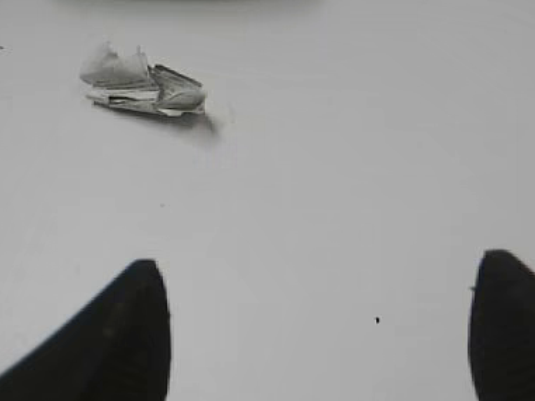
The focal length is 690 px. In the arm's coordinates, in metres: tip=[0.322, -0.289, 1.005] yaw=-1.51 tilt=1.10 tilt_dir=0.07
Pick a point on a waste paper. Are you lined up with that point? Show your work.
Waste paper: at (141, 86)
Spot straight below the gripper: below the picture
Offset right in the picture ≈ -0.112 m
Offset up in the picture ≈ 0.260 m
Picture right, in the arm's axes = (cos(yaw), sin(yaw)) = (cos(-1.51), sin(-1.51)) = (0.061, -0.998)
Picture up, in the arm's axes = (-sin(yaw), cos(yaw)) = (0.998, 0.061)
Move = offset right · picture right + offset up · picture up = -0.112 · (0.061, -0.998) + 0.260 · (0.998, 0.061) = (0.253, 0.128) m
Goal = tip + move = (0.322, -0.289) + (0.253, 0.128) = (0.575, -0.161) m
Length of the move = √(0.253² + 0.128²) = 0.284 m
Lined up (within 0.02 m)? 0.284 ≥ 0.02, so no
